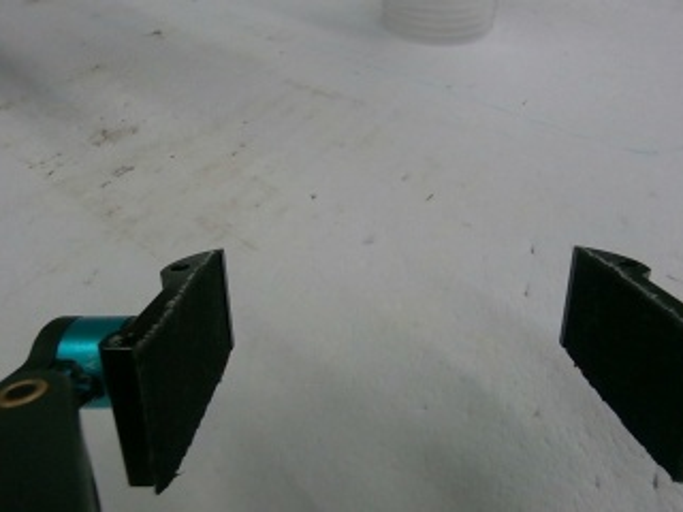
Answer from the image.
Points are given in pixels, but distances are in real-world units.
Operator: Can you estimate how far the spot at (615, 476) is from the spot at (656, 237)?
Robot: about 3.5 inches
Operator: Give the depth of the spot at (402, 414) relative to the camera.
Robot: about 4.7 inches
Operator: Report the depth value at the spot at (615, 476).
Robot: about 4.2 inches
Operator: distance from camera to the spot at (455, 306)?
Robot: about 5.6 inches
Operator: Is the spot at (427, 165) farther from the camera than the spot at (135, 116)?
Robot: no
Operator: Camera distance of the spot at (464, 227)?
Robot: about 6.5 inches
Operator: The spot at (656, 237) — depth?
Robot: about 6.2 inches
